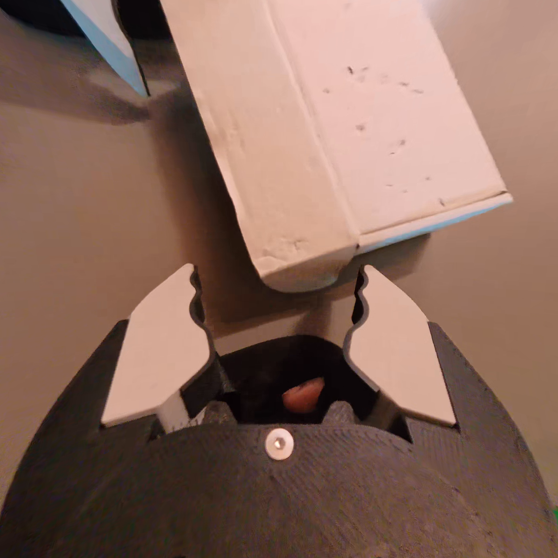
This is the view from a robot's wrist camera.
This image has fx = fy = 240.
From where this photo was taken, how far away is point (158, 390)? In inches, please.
2.5 in

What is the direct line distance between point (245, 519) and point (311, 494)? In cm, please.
1.2 cm

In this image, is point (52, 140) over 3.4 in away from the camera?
yes

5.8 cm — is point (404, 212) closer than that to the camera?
no

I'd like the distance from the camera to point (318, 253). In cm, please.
10.9 cm

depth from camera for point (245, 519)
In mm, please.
40 mm

